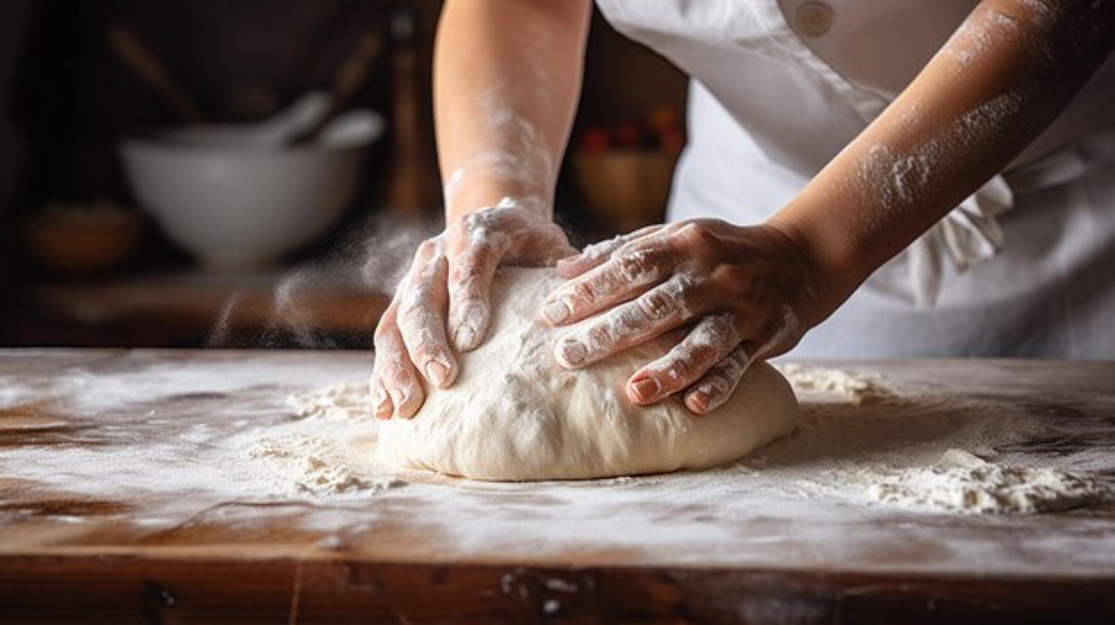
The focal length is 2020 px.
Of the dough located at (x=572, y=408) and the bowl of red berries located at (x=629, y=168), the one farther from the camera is the bowl of red berries.
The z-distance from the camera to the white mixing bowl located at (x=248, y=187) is 218 centimeters.
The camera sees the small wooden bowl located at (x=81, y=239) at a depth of 219 centimeters.
